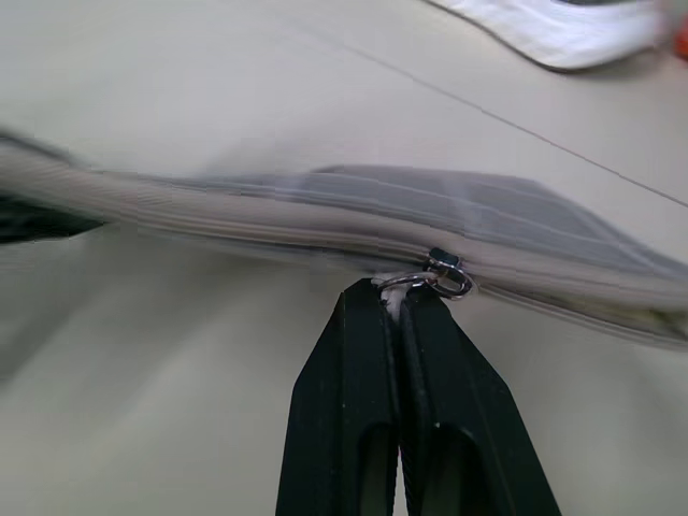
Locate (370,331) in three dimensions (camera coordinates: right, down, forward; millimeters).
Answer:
(5, 12, 71)

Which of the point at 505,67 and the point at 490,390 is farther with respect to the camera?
the point at 505,67

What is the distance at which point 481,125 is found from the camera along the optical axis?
10.22 inches

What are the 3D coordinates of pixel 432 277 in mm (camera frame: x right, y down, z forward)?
(18, 4, 82)

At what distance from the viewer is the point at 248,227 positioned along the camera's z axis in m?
0.084

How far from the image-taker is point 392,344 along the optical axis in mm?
74

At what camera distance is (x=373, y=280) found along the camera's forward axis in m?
0.080

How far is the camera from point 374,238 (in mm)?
84

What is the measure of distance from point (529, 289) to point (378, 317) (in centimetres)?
3.5

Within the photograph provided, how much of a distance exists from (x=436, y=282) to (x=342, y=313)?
0.021 m

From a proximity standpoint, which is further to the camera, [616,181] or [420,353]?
[616,181]

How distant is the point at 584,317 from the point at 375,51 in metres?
0.285

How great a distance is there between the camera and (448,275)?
84 mm

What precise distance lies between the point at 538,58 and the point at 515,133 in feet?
0.303

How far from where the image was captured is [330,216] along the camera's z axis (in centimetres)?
8.4

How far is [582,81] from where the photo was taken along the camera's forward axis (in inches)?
11.58

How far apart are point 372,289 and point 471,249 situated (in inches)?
0.91

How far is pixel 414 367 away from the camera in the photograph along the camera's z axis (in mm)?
67

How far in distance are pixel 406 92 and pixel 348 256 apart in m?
0.230

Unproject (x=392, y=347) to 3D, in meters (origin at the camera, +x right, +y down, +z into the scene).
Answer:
(0.009, 0.015, 0.073)
